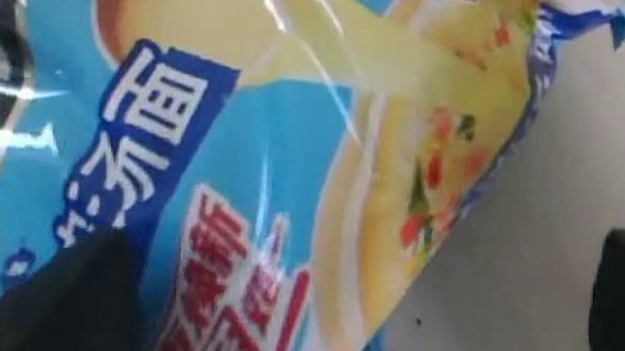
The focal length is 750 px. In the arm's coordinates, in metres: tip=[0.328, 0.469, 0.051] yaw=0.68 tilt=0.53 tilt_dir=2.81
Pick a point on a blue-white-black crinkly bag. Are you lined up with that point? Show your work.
Blue-white-black crinkly bag: at (266, 131)
Going straight down, the gripper lands at: (365, 280)
Error right in the picture ≈ -0.011 m
Error up in the picture ≈ 0.023 m
Picture right, in the arm's axes = (cos(yaw), sin(yaw)) = (cos(0.68), sin(0.68)) = (0.778, 0.629)
Picture up, in the arm's axes = (-sin(yaw), cos(yaw)) = (-0.629, 0.778)
Move = error right × picture right + error up × picture up = -0.011 × (0.778, 0.629) + 0.023 × (-0.629, 0.778) = (-0.023, 0.011) m
Target = tip + move = (0.328, 0.469) + (-0.023, 0.011) = (0.305, 0.480) m
Length of the move = √((-0.023)² + 0.011²) = 0.025 m
Lined up (within 0.02 m)? 0.025 ≥ 0.02, so no
